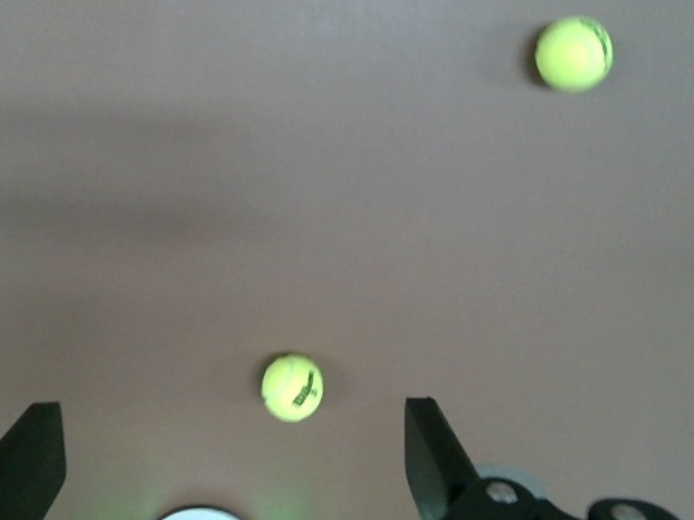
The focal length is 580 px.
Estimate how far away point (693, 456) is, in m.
0.718
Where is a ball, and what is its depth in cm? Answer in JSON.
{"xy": [291, 390], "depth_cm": 62.2}
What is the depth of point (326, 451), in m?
0.707
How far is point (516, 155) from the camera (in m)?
0.616
